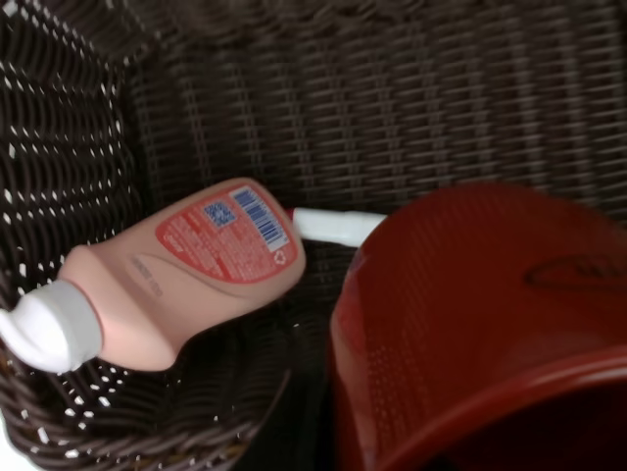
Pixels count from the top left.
- Camera distance of the surface at (268, 421)? Roughly is fine. Tell me briefly.
- Looks like 0.09 m.
- what is distance between the surface at (612, 167) and the surface at (101, 309)
Roughly is fine. Tell me briefly.
- Around 0.22 m.
- i need the depth for the surface at (557, 150)
Roughly is fine. Tell me briefly.
- 0.26 m.
- I wonder if the surface at (101, 309) is further away from the camera than the surface at (325, 99). Yes or no?
- No.
